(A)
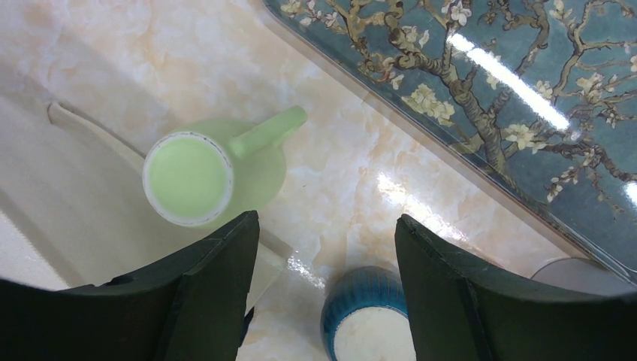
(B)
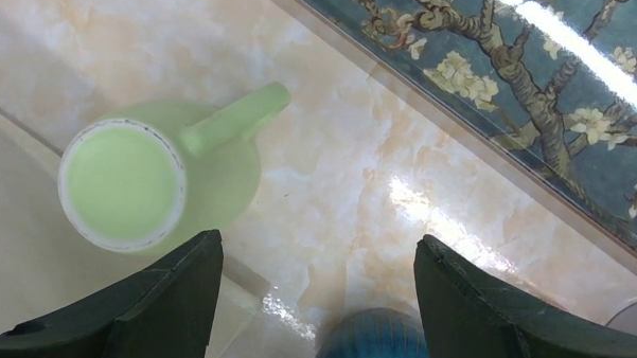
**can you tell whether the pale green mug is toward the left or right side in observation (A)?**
left

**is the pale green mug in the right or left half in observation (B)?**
left

